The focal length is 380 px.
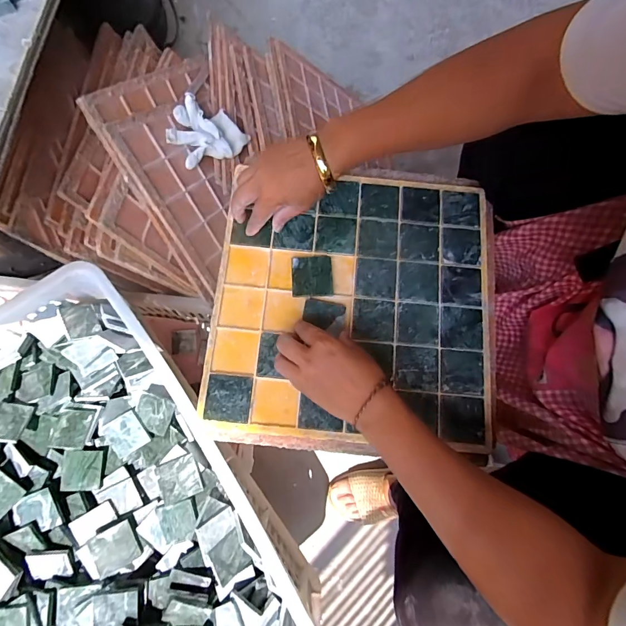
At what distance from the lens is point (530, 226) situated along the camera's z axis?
17.94 inches

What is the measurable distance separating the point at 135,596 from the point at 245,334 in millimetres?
326

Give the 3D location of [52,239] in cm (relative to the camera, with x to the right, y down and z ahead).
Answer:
(-35.9, -10.1, 52.9)

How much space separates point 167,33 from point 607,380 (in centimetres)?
118.9

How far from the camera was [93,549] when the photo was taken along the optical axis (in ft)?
1.506

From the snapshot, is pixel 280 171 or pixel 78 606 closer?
pixel 280 171

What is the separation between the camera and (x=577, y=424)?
1.285 ft

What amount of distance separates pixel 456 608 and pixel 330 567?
1.559 feet

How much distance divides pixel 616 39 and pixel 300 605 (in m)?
0.622

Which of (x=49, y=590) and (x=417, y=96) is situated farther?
(x=49, y=590)

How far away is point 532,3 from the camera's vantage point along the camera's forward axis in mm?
1071

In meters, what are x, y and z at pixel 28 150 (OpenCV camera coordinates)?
(-0.372, -0.212, 0.502)

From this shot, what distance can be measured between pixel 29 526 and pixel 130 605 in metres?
0.155

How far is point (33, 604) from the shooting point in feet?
1.448

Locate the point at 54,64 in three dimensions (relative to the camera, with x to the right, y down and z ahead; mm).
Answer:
(-364, -351, 542)

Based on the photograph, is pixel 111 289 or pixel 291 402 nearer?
pixel 291 402

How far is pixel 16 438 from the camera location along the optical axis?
1.585ft

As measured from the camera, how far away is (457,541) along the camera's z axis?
0.967 feet

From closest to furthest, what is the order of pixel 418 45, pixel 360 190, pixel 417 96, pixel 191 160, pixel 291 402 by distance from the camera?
pixel 417 96
pixel 291 402
pixel 360 190
pixel 191 160
pixel 418 45

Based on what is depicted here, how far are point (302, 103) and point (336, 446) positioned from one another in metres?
0.608

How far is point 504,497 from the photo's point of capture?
29.7cm

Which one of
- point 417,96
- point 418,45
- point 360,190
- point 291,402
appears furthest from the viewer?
point 418,45

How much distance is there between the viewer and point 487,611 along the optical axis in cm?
29.0
